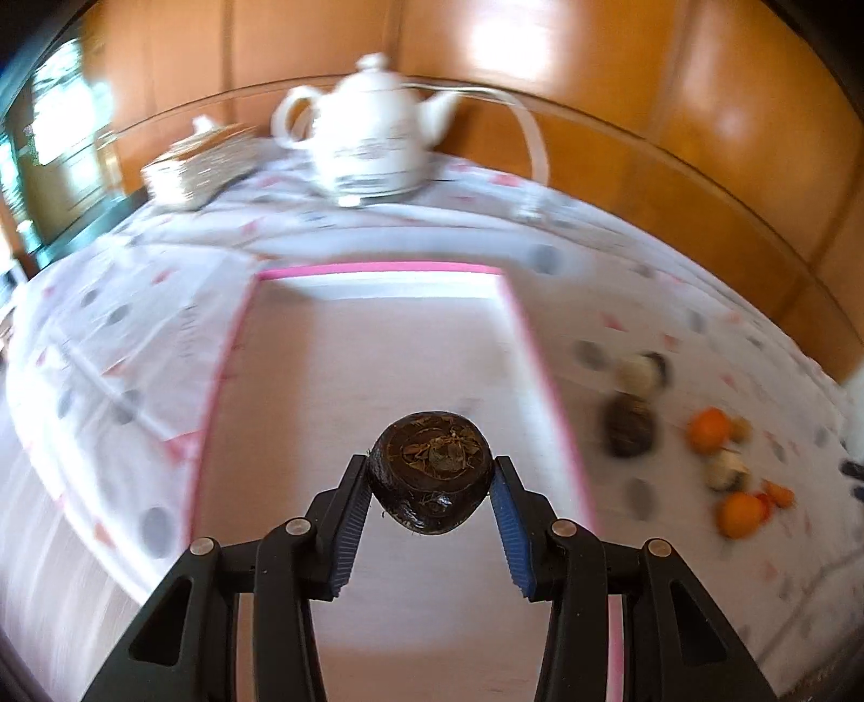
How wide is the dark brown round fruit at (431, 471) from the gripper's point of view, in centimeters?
4.2 cm
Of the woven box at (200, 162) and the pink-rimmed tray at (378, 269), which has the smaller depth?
the pink-rimmed tray
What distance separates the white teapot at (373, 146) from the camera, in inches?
11.7 in
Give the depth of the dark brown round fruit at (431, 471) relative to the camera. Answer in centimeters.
10.1 cm
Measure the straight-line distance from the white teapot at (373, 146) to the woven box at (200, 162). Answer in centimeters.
27.2 cm
